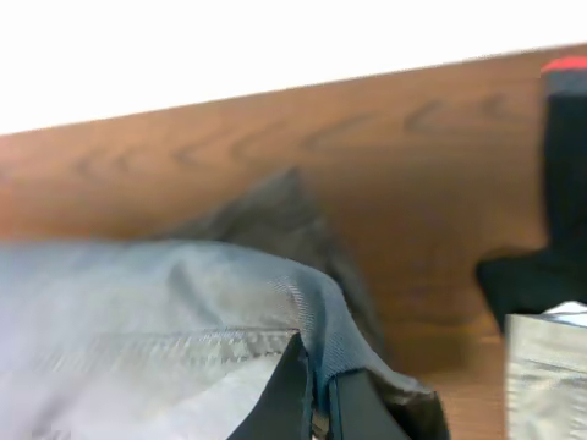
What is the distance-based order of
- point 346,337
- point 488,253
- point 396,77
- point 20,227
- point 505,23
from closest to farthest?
point 346,337 → point 488,253 → point 505,23 → point 396,77 → point 20,227

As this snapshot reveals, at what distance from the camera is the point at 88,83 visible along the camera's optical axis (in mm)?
640

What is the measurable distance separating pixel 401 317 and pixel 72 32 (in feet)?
1.813

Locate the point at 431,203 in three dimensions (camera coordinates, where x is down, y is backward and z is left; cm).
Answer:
(-1.8, -43.3, -15.4)

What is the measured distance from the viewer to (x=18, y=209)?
0.679 metres

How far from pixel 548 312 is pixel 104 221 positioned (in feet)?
1.878

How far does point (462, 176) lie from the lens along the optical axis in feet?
1.415

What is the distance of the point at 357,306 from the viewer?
41.6cm

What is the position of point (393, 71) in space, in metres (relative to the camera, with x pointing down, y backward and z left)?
(-0.199, -0.523, -0.134)

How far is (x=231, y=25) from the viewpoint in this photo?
19.43 inches

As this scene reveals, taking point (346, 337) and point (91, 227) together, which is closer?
point (346, 337)

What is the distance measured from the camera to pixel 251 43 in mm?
517

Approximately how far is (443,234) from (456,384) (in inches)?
5.89

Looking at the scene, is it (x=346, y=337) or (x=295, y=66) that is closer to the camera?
(x=346, y=337)

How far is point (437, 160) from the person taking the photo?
0.450 metres

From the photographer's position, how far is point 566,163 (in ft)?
1.279

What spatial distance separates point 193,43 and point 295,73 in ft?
0.455
